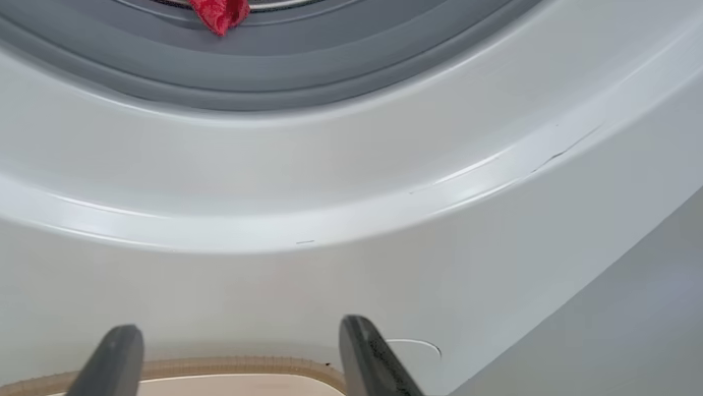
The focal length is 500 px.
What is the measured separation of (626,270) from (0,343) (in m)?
0.75

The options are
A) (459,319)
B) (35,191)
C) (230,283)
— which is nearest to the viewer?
(35,191)

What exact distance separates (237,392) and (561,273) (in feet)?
0.74

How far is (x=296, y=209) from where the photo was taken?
26.6 centimetres

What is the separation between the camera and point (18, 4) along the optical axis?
16.9 cm

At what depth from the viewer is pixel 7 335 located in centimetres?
26.9

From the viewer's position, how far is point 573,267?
0.35 metres

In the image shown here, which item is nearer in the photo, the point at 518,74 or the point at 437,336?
the point at 518,74

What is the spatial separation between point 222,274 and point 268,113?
99 millimetres

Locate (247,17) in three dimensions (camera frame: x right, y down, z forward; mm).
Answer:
(-48, -83, 232)

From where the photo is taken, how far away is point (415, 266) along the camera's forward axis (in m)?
0.31

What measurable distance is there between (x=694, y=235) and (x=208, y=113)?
0.89m

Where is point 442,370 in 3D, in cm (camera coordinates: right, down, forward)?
(7.7, 15.0, 44.1)

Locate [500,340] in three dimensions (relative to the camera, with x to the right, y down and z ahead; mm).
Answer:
(117, 115, 415)

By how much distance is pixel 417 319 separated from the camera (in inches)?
14.17

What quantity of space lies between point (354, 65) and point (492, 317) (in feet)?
0.79

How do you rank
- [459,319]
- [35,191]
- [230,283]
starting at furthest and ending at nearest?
[459,319], [230,283], [35,191]

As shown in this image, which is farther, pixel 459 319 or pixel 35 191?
pixel 459 319

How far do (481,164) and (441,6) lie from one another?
84 millimetres

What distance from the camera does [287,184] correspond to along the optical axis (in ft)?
0.84

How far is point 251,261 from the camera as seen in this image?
26.7cm

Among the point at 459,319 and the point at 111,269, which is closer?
the point at 111,269

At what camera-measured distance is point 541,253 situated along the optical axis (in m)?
0.33
